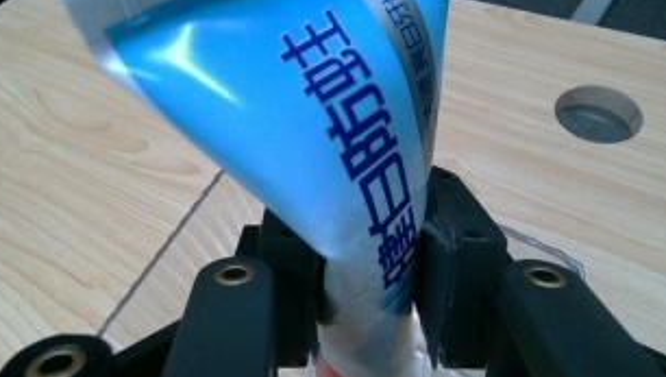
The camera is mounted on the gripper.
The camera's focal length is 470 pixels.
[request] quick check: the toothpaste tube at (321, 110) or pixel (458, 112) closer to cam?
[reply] The toothpaste tube at (321, 110)
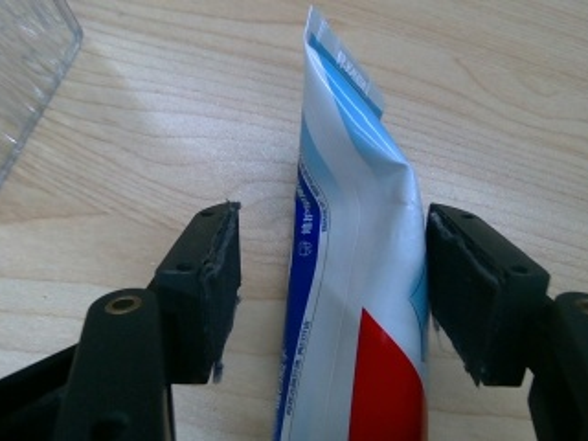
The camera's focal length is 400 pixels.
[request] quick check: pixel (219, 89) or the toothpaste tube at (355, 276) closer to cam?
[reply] The toothpaste tube at (355, 276)
